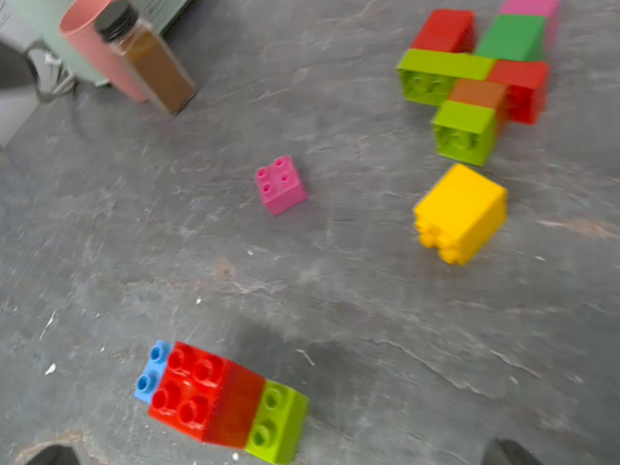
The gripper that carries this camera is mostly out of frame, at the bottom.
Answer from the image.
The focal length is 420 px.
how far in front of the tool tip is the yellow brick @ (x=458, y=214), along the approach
15.3 cm.
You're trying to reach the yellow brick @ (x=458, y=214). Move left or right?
Right.
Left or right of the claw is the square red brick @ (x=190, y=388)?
Left.
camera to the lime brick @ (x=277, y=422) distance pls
19.9 cm.
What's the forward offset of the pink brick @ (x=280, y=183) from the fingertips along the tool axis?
23.7 cm.
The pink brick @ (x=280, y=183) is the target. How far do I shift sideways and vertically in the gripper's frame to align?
Left: 0.2 cm; down: 3.1 cm.
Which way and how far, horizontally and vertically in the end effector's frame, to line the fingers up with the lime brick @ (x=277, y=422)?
Left: 0.3 cm; down: 7.9 cm.
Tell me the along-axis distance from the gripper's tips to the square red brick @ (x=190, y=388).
7.0 cm.
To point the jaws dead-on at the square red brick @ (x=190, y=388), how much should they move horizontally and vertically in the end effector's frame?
Left: 4.0 cm; down: 5.3 cm.
